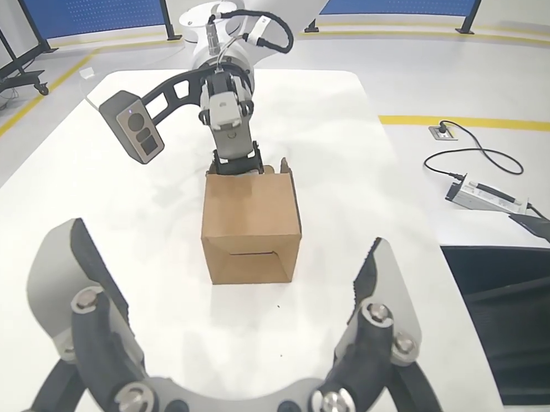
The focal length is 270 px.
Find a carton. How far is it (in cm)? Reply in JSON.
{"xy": [252, 206], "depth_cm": 22.9}
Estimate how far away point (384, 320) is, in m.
0.078
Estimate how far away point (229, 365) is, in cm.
22.3
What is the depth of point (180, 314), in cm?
25.4
